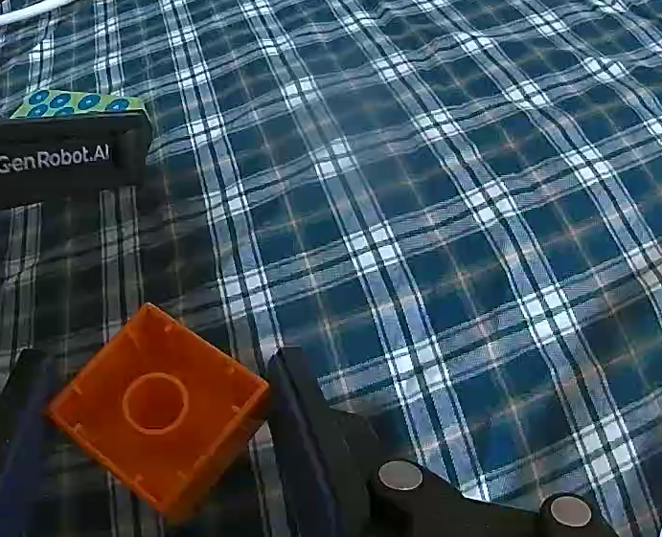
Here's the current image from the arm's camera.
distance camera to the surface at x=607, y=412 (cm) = 13.4
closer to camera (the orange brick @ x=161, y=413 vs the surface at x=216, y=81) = orange brick @ x=161, y=413
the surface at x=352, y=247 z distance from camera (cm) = 17.3
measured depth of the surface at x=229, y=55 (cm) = 24.1
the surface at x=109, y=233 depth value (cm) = 19.1
